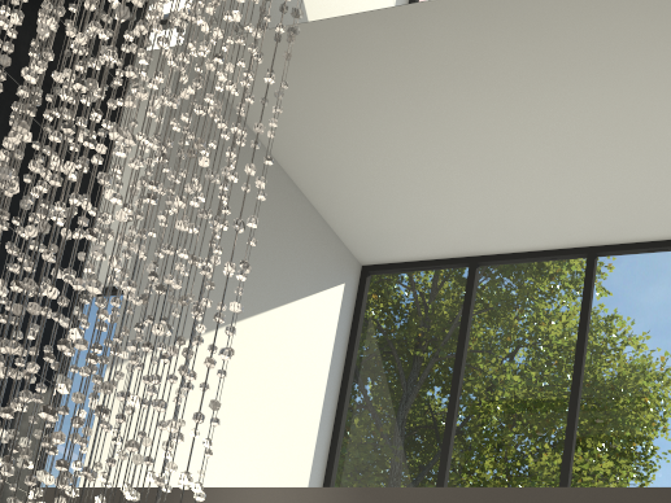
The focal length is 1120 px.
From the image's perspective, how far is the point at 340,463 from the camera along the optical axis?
788cm

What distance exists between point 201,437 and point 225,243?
3.93 feet

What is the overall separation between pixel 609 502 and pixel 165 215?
6.62 feet

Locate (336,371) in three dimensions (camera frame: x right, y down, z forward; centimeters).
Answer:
(0, 83, 817)

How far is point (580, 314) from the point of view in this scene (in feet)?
24.9

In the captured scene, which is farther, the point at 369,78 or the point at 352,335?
the point at 352,335

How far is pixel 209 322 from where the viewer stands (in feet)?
22.5

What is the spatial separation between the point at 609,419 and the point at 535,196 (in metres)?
1.50

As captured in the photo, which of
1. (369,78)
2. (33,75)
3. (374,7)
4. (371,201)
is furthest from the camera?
(371,201)

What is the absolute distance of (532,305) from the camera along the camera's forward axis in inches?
309

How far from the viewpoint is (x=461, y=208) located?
7782 mm

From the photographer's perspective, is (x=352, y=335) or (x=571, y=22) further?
(x=352, y=335)

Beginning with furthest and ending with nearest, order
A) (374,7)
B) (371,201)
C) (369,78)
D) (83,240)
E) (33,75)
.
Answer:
(371,201), (369,78), (374,7), (83,240), (33,75)

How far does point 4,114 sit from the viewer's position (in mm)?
5681

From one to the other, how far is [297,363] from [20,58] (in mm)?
2696

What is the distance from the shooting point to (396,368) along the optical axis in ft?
26.5

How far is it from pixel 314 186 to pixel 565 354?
1.99 meters

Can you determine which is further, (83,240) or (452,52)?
(452,52)

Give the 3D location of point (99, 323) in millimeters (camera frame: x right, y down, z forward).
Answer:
(-844, 265, 4233)

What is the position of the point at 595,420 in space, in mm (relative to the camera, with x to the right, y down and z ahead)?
(1663, 1035, 7155)

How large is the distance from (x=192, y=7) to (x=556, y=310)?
4123 millimetres

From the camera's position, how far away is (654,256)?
7608 mm

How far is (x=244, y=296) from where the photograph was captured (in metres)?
7.23
